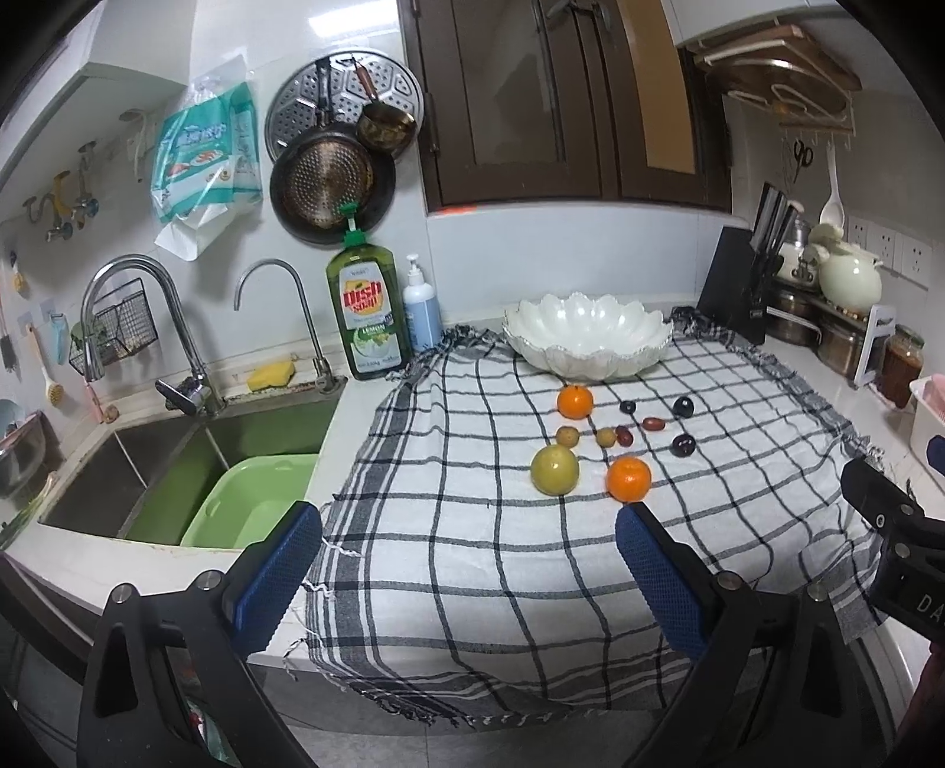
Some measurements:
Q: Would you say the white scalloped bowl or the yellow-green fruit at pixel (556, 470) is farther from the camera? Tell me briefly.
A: I think the white scalloped bowl.
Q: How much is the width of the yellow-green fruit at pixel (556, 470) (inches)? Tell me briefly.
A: 2 inches or so.
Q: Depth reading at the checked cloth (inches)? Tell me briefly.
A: Its depth is about 10 inches.
